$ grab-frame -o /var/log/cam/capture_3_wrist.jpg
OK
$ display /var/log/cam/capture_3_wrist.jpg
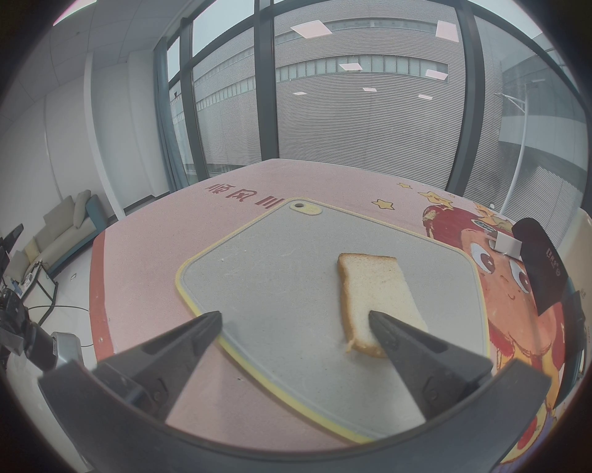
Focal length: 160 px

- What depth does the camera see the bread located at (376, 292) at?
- It's about 10.2 centimeters away.
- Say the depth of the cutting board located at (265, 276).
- The camera is 12.8 centimeters from the cutting board located at (265, 276).
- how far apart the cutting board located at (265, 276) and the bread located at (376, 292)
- That's roughly 8.5 centimeters.
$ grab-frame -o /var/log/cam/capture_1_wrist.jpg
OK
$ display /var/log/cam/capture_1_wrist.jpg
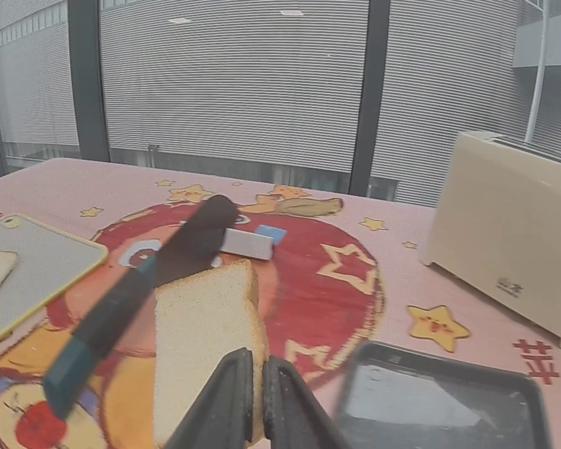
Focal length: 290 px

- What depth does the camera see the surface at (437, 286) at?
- Roughly 30.6 centimeters from the viewpoint.
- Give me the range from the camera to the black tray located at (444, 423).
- It's roughly 16.3 centimeters from the lens.
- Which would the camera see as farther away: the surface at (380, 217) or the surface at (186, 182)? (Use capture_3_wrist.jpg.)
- The more distant is the surface at (186, 182).
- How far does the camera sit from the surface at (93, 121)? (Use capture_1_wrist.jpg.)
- Close to 140.4 centimeters.
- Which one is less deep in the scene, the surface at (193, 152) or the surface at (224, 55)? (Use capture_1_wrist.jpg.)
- That would be the surface at (224, 55).
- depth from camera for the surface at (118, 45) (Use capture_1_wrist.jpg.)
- Looks like 125.6 centimeters.
